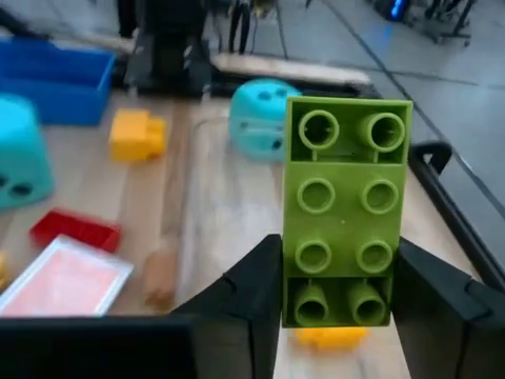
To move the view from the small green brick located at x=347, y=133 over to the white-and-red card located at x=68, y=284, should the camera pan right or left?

left

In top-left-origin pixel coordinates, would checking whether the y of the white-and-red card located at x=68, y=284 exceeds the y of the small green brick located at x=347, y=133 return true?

yes

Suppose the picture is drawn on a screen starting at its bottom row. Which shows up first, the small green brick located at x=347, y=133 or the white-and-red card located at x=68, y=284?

the white-and-red card

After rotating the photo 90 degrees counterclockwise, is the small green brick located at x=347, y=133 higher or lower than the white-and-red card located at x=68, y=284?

higher

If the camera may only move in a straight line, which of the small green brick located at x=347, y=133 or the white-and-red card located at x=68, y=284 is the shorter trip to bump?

the small green brick

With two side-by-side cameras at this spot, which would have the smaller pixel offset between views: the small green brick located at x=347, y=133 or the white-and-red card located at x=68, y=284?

the white-and-red card

